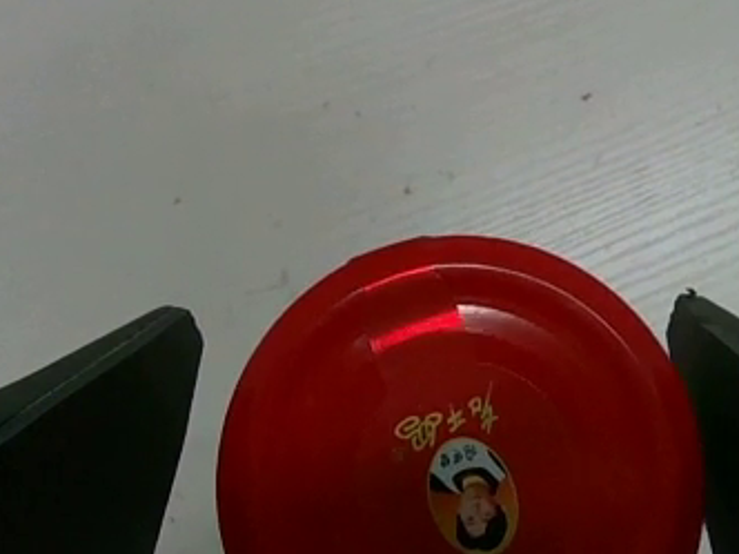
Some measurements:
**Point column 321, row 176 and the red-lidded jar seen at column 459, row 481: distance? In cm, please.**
approx. 16.1 cm

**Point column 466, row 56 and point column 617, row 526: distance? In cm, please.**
approx. 18.0 cm

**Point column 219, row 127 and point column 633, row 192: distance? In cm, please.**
approx. 12.7 cm

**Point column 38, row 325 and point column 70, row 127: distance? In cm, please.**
approx. 6.1 cm

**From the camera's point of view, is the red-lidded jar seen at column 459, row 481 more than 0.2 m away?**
no

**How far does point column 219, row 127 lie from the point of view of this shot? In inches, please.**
approx. 10.7 in

